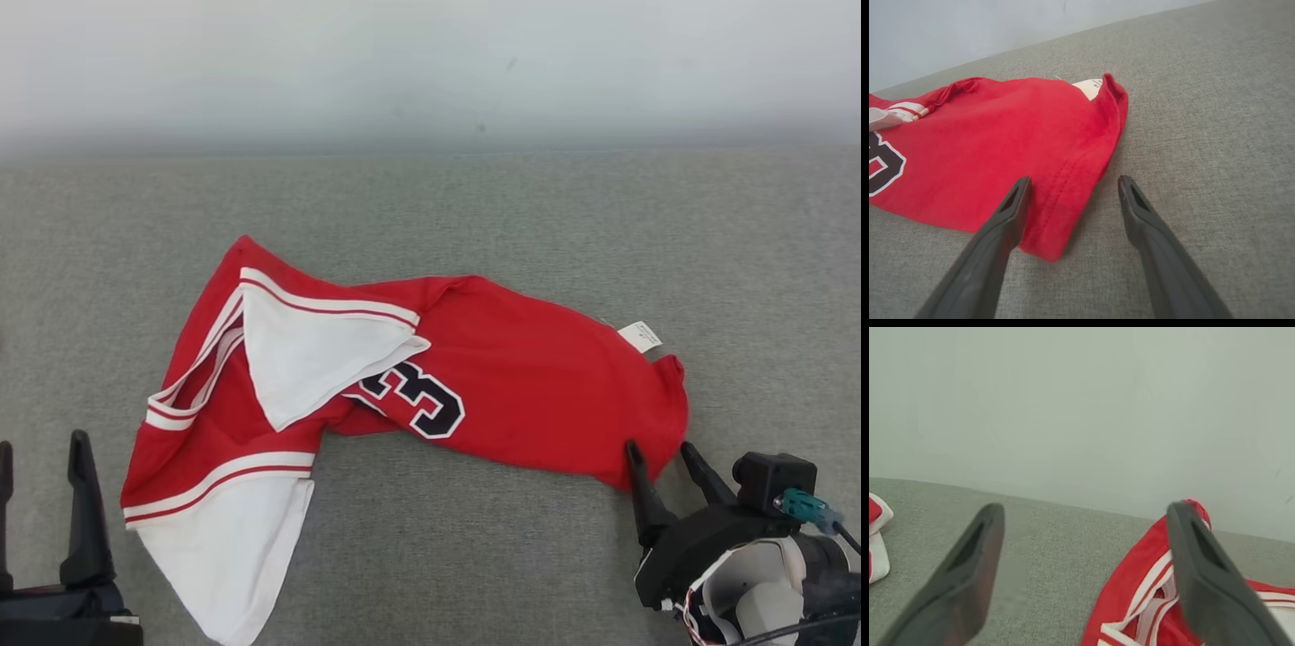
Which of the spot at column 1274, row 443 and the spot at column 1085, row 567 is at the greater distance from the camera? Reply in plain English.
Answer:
The spot at column 1274, row 443, it's more distant.
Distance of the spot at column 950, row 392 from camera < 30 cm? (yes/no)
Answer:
No
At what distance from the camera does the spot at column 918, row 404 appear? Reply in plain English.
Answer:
Looks like 55.9 cm.
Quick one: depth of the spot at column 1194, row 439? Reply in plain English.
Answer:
The depth is 56.4 cm.
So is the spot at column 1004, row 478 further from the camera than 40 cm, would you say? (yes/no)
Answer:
Yes
